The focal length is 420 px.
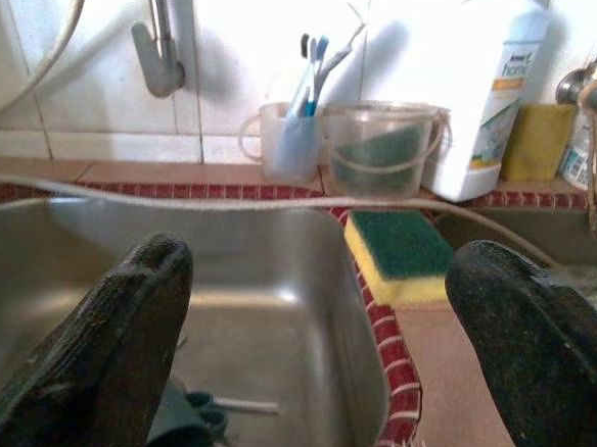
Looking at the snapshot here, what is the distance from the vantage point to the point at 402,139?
39.5 cm

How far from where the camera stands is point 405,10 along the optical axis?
44.5cm

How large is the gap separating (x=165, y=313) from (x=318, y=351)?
37.5 cm

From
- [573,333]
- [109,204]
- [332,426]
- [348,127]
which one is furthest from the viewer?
[109,204]

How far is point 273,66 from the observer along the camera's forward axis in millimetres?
466

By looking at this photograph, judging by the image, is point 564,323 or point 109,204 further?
point 109,204

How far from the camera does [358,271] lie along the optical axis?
34.0 cm

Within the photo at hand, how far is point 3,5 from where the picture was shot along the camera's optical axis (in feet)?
1.393

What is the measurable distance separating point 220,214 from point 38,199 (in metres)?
0.194

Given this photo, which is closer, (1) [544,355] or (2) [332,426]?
(1) [544,355]

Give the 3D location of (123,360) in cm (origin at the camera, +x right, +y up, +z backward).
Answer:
(-2.8, -2.2, -6.4)

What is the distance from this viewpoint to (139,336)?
0.069 m

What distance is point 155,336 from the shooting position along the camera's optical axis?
3.03 inches

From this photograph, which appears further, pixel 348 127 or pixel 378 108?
pixel 378 108

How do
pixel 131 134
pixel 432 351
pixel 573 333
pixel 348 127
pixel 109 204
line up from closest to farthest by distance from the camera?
pixel 573 333 < pixel 432 351 < pixel 348 127 < pixel 109 204 < pixel 131 134

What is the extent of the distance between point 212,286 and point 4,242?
0.734 feet

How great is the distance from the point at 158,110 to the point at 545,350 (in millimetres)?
489

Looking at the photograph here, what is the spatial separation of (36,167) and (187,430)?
1.177ft

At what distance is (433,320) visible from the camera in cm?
28.9

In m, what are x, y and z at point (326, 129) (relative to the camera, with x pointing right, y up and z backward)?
(0.028, 0.095, -0.415)

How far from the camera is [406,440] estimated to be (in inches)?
8.19

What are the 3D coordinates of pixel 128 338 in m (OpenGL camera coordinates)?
(-0.027, -0.018, -0.065)

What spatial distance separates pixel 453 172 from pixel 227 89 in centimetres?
26.8
